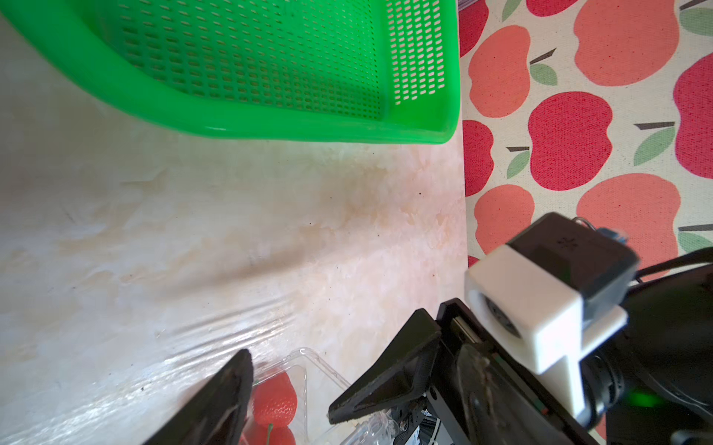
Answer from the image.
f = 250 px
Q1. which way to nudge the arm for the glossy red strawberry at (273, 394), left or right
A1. left

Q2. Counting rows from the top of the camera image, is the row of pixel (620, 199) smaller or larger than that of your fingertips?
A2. smaller

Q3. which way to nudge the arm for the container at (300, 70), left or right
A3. left

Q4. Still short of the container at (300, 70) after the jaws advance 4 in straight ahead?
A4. yes

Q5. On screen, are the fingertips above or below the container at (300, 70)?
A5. below

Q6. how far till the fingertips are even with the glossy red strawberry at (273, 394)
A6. roughly 6.5 cm

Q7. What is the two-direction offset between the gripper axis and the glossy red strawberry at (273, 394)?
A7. 6.8 cm to the left, then 13.5 cm down

